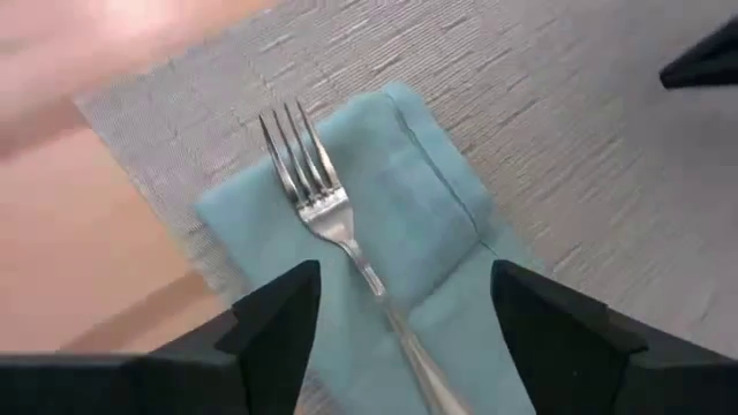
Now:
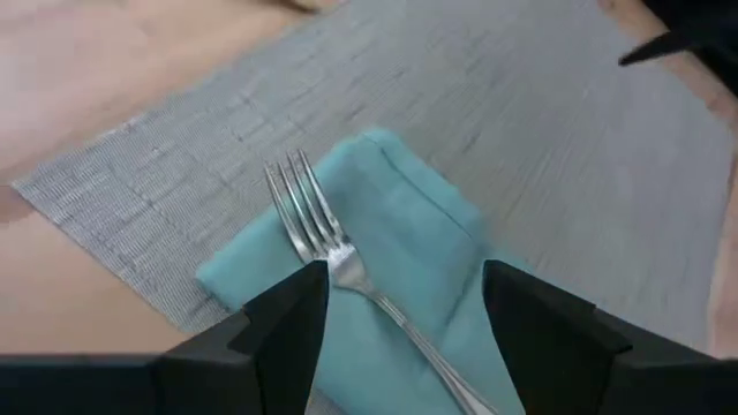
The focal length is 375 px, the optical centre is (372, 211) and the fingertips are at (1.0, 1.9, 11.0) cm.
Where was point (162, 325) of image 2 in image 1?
[165, 238]
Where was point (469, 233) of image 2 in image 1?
[469, 211]
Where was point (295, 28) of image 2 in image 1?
out of view
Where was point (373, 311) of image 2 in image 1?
[346, 268]
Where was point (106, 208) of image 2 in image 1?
[141, 132]
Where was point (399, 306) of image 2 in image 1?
[380, 270]
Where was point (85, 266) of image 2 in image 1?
[117, 178]
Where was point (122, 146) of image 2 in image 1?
[162, 79]
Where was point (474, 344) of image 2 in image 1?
[451, 321]
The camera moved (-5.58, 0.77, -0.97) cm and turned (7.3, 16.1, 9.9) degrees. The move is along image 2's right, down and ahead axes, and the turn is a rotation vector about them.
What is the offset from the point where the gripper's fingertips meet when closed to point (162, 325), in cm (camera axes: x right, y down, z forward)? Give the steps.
In image 1: (165, 238)
Lens distortion: small
Corrected for the turn = (165, 238) rotated by (-7.3, -16.1, -9.9) degrees = (4, 355)
Shift in x = 4 - 162 = -158 px
Pixels from centre = 4 - 372 = -368 px
Depth = (focal length · move right - pixels from centre · move ahead) / shift = (375 · (-5.58) - (-368) · (-0.97)) / (-158) = (-2092.5 - 356.96) / (-158) = -2449.46 / (-158) = 15.5 cm
Right of the camera = (x - centre x) · depth / focal length = (162 - 372) · 15.5 / 375 = -8.7 cm
Down from the camera = (y - centre y) · depth / focal length = (325 - 211) · 15.5 / 375 = 4.7 cm
From the fingertips = (right, down, depth) - fingertips = (-8.7, 4.7, 15.5) - (1.0, 1.9, 11.0) = (-9.7, 2.8, 4.5) cm
Between the fingers? no
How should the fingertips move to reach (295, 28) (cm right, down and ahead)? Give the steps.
In image 1: out of view, so can't triangulate
Depth by eye ≈ 24.4 cm
Right of the camera = (x - centre x) · depth / focal length = (295 - 372) · 24.4 / 375 = -5.0 cm
Down from the camera = (y - centre y) · depth / focal length = (28 - 211) · 24.4 / 375 = -11.9 cm
From the fingertips = (right, down, depth) - fingertips = (-5.0, -11.9, 24.4) - (1.0, 1.9, 11.0) = (-6.0, -13.8, 13.4) cm
Between the fingers? no
